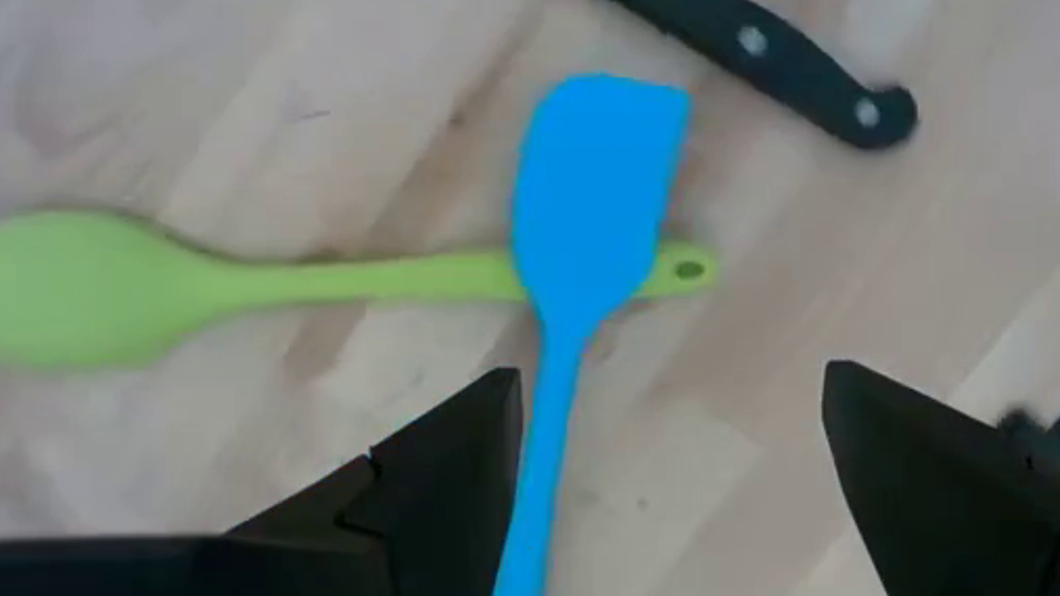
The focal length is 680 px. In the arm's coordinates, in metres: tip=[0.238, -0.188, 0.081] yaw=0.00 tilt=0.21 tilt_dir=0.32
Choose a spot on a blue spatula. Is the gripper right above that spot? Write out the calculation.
Blue spatula: at (569, 304)
Where the gripper would land: (590, 264)
Gap right in the picture ≈ -0.006 m
Gap up in the picture ≈ -0.012 m
Picture right, in the arm's axes = (cos(yaw), sin(yaw)) = (cos(0.00), sin(0.00)) = (1.000, 0.000)
Picture up, in the arm's axes = (-sin(yaw), cos(yaw)) = (0.000, 1.000)
Move = gap right · picture right + gap up · picture up = -0.006 · (1.000, 0.000) + (-0.012) · (0.000, 1.000) = (-0.006, -0.012) m
Goal = tip + move = (0.238, -0.188) + (-0.006, -0.012) = (0.232, -0.200) m
Length of the move = √((-0.006)² + (-0.012)²) = 0.013 m
Lined up (within 0.02 m)? 0.013 < 0.02, so yes
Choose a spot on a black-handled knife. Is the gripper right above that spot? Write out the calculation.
Black-handled knife: at (684, 11)
Where the gripper would land: (590, 264)
Gap right in the picture ≈ 0.027 m
Gap up in the picture ≈ 0.063 m
Picture right, in the arm's axes = (cos(yaw), sin(yaw)) = (cos(0.00), sin(0.00)) = (1.000, 0.000)
Picture up, in the arm's axes = (-sin(yaw), cos(yaw)) = (0.000, 1.000)
Move = gap right · picture right + gap up · picture up = 0.027 · (1.000, 0.000) + 0.063 · (0.000, 1.000) = (0.027, 0.063) m
Goal = tip + move = (0.238, -0.188) + (0.027, 0.063) = (0.265, -0.125) m
Length of the move = √(0.027² + 0.063²) = 0.069 m
Lined up (within 0.02 m)? 0.069 ≥ 0.02, so no
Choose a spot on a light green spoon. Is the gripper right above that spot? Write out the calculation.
Light green spoon: at (141, 287)
Where the gripper would land: (590, 264)
Gap right in the picture ≈ -0.119 m
Gap up in the picture ≈ -0.005 m
Picture right, in the arm's axes = (cos(yaw), sin(yaw)) = (cos(0.00), sin(0.00)) = (1.000, 0.000)
Picture up, in the arm's axes = (-sin(yaw), cos(yaw)) = (0.000, 1.000)
Move = gap right · picture right + gap up · picture up = -0.119 · (1.000, 0.000) + (-0.005) · (0.000, 1.000) = (-0.119, -0.005) m
Goal = tip + move = (0.238, -0.188) + (-0.119, -0.005) = (0.119, -0.193) m
Length of the move = √((-0.119)² + (-0.005)²) = 0.119 m
Lined up (within 0.02 m)? 0.119 ≥ 0.02, so no
